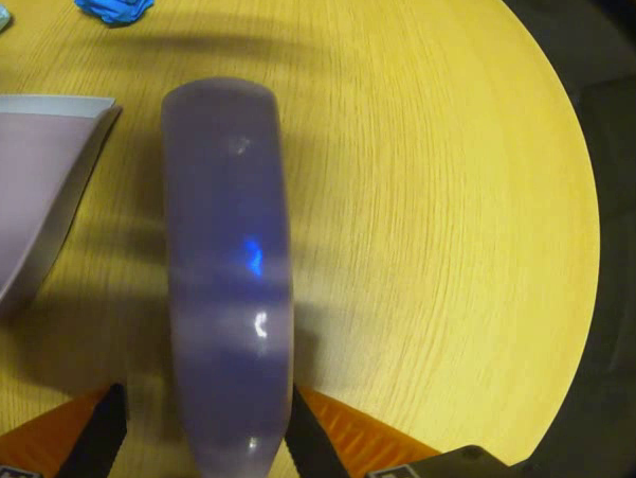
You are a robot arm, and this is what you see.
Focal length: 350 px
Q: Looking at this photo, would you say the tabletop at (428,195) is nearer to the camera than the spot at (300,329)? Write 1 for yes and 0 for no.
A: 0
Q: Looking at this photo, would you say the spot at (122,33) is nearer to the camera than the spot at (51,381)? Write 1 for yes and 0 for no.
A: 0
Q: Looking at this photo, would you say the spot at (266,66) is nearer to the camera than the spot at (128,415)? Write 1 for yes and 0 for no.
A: 0
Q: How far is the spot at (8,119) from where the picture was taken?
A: The depth is 0.107 meters.
